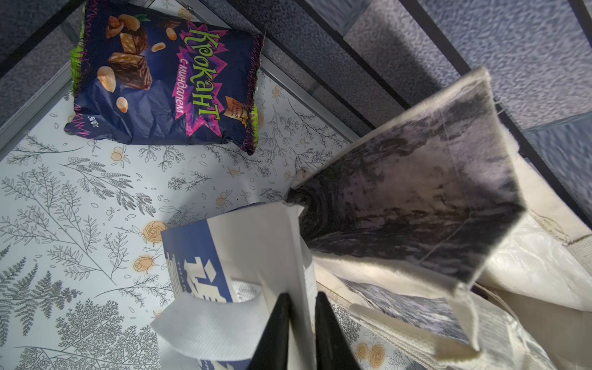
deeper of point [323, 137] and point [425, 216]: Point [323, 137].
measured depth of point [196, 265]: 15 cm.
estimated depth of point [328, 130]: 41 cm.
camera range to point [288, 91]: 40 cm.
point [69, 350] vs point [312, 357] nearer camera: Point [312, 357].
